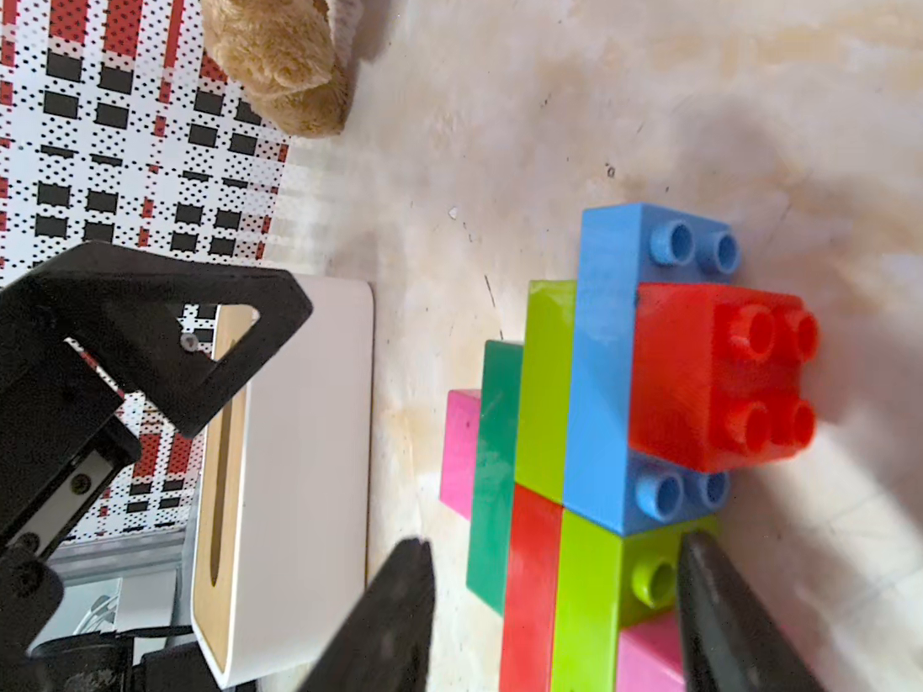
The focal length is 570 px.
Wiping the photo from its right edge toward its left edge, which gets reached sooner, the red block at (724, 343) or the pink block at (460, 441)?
the red block
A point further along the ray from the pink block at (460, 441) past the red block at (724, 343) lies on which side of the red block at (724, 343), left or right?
right
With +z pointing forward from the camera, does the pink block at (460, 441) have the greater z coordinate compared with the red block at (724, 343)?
yes
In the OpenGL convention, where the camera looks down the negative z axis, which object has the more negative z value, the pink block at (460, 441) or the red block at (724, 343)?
the pink block
